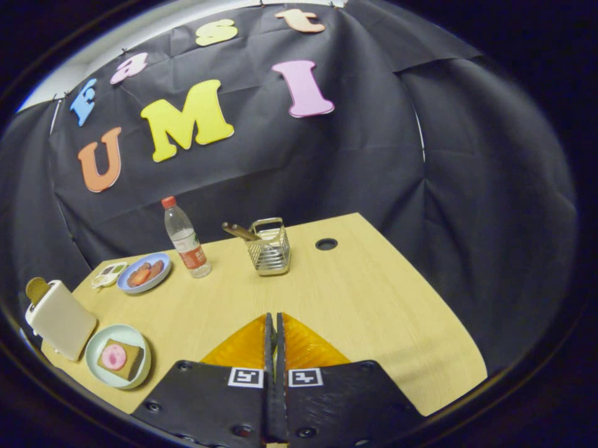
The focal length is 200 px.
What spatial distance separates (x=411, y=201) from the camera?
0.77m

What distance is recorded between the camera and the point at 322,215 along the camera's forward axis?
2.696 ft

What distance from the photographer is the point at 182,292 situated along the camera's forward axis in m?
0.40

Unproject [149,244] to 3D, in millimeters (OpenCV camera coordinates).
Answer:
(-685, 105, 731)

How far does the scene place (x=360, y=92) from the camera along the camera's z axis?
0.59 metres

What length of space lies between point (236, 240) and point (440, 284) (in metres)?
0.86

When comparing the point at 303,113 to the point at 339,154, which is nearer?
the point at 303,113

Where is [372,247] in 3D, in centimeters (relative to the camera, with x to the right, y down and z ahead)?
(17.7, 6.4, 45.4)

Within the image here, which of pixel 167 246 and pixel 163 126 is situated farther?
pixel 167 246

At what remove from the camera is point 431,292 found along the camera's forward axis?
0.28 meters

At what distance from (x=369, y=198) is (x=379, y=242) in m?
0.40

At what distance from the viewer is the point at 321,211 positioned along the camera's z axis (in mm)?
813

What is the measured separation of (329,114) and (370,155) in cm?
24.3

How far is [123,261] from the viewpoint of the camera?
571 millimetres

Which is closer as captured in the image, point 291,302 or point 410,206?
point 291,302

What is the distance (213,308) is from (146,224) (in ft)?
2.12

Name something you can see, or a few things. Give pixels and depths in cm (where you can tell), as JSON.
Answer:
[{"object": "blue plate", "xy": [125, 287], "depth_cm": 39.8}, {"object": "pale green plate", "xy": [94, 363]}, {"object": "wooden table", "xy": [373, 312], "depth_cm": 28.0}]

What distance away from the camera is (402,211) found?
798mm
